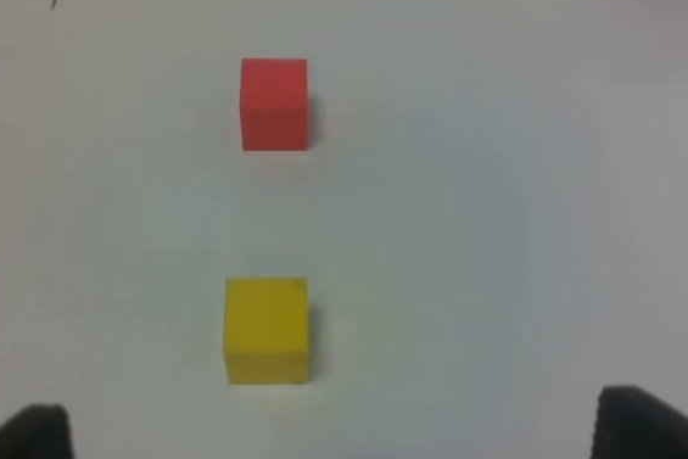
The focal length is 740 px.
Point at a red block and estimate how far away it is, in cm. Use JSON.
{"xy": [275, 101], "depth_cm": 43.1}
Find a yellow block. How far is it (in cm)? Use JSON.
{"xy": [268, 329], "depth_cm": 35.0}
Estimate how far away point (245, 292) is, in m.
0.360
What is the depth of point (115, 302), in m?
0.399
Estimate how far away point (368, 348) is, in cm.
38.7
